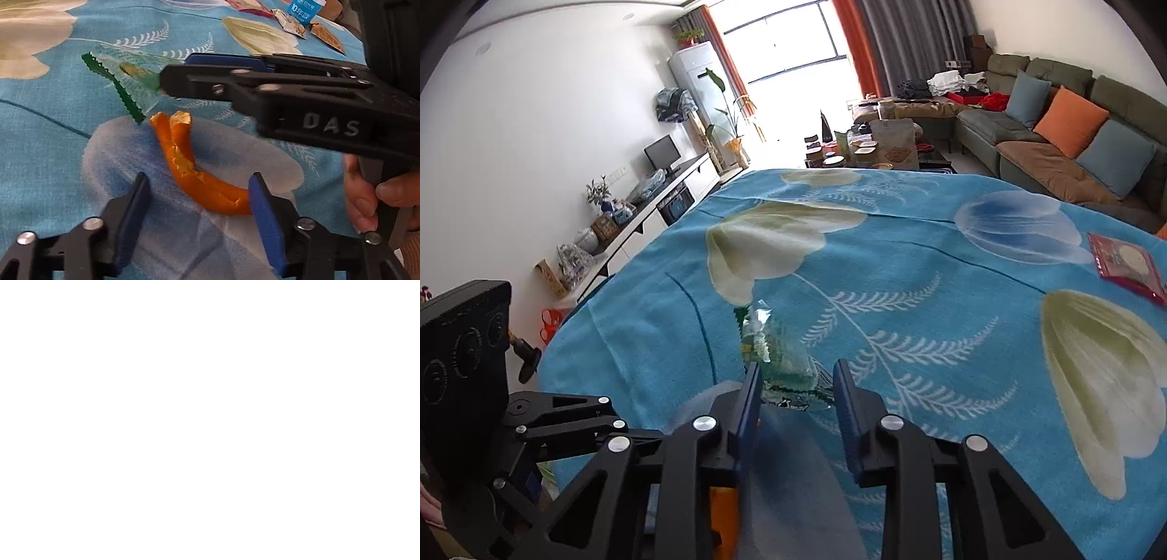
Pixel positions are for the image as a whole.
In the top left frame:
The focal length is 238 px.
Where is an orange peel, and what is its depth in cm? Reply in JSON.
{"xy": [190, 165], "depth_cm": 12.7}
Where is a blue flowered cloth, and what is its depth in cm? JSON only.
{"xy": [4, 139], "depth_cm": 10.1}
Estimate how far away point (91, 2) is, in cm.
21.2
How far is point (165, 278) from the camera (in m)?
0.092
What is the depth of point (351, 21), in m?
1.191
